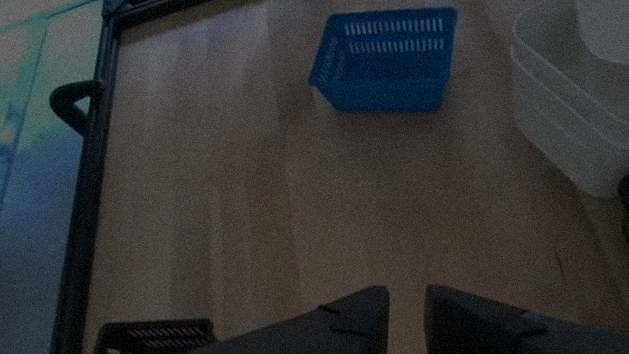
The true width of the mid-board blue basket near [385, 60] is 164 mm.
